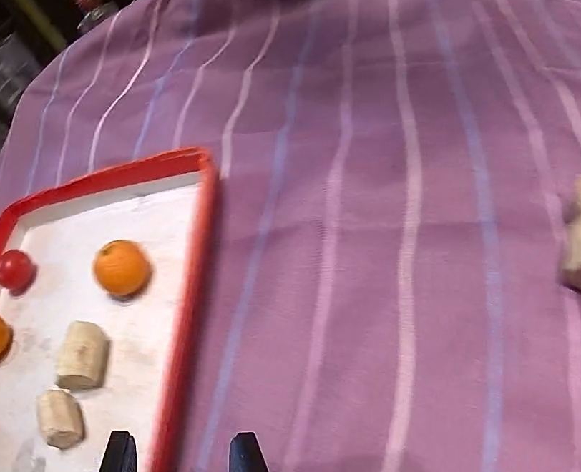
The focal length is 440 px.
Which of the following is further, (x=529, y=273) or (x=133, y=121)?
(x=133, y=121)

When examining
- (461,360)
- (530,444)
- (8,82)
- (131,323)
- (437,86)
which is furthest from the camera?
(8,82)

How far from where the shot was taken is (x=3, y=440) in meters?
0.209

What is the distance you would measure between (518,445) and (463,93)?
0.235 metres

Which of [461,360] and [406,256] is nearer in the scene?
[461,360]

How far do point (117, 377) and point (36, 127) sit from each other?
0.304 meters

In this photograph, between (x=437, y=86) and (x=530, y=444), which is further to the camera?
(x=437, y=86)

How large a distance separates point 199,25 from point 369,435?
424 millimetres

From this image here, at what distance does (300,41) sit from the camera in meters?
0.402

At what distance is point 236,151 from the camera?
0.307 meters

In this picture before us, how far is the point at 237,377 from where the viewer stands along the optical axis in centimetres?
20.2

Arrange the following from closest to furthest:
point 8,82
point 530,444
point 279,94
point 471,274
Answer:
1. point 530,444
2. point 471,274
3. point 279,94
4. point 8,82

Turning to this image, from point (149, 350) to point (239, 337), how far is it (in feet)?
0.177

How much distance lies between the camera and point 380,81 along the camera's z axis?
325 mm

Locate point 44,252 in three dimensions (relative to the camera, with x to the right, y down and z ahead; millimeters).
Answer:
(-195, 8, 313)

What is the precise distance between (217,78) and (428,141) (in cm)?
19.0

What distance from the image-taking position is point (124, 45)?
417 millimetres

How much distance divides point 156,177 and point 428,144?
7.36 inches

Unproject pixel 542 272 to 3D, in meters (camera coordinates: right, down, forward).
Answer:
(0.130, 0.010, 0.198)

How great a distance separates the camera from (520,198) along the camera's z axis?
227mm

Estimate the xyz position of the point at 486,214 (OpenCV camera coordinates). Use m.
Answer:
(0.109, -0.016, 0.226)

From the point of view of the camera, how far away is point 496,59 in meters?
0.299

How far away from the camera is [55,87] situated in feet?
1.314
